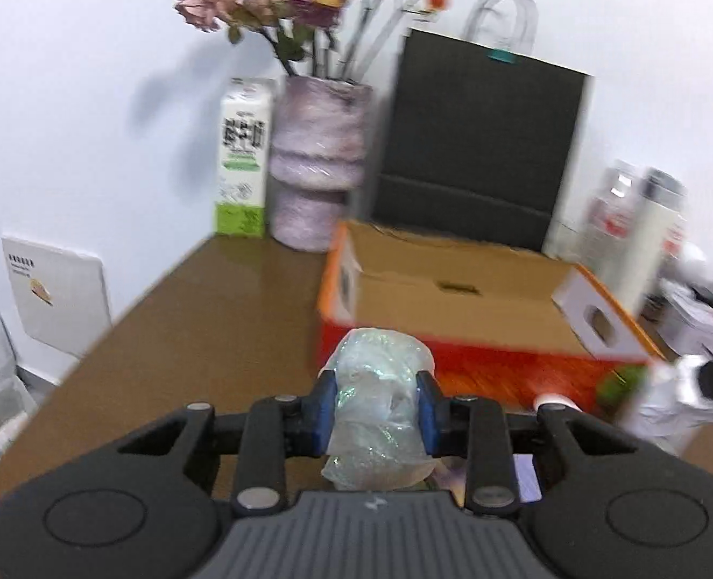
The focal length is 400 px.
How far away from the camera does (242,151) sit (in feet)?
1.734

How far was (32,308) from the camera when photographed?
2.851 feet

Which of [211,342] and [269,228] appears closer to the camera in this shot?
[211,342]

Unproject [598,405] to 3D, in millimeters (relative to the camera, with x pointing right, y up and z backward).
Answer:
(236, -116, -332)

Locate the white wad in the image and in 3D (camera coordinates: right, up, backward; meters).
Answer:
(672, 401), at (0.261, -0.096, -0.249)

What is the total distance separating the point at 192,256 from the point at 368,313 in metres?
0.253

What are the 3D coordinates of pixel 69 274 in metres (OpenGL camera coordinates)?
(-0.697, 0.033, -0.793)

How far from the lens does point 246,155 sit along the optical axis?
0.532 m

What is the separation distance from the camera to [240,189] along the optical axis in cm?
55.5

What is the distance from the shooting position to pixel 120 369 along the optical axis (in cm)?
31.0

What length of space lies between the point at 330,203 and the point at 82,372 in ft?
1.248

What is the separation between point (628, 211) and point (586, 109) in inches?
7.03

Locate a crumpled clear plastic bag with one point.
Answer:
(376,406)

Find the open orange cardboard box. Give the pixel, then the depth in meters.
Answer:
(462, 298), 0.506 meters

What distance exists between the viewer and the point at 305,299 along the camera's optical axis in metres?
0.460

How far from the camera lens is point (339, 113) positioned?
1.555 feet

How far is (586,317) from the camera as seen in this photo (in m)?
0.451

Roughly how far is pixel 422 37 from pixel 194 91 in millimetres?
392

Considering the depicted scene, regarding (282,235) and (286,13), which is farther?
(282,235)

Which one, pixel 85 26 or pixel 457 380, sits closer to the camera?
pixel 457 380
